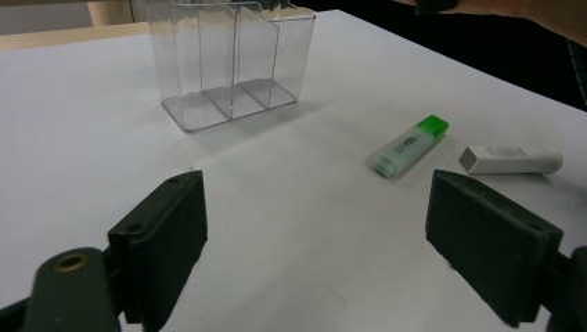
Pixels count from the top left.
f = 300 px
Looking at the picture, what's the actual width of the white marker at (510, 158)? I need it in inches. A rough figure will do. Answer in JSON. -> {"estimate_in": 1}
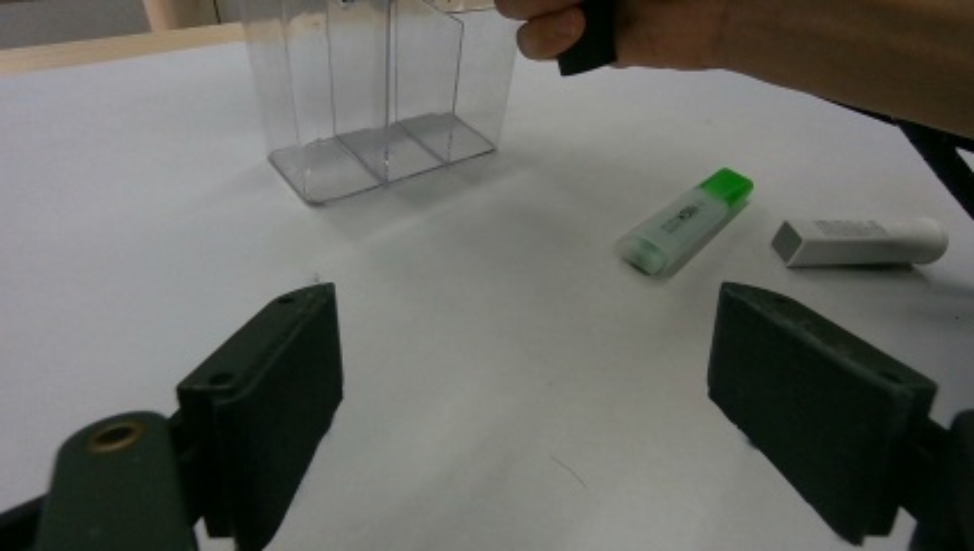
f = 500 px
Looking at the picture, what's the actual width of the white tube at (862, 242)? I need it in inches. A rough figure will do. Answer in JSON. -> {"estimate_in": 1}
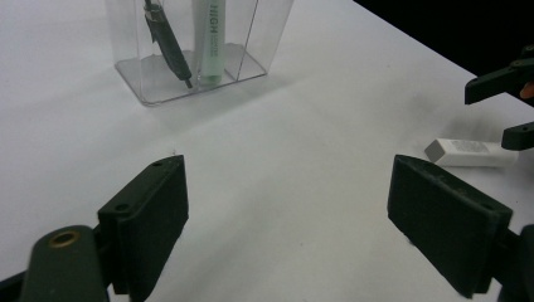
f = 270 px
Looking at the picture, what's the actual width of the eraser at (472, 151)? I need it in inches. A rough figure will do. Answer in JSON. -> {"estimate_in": 1}
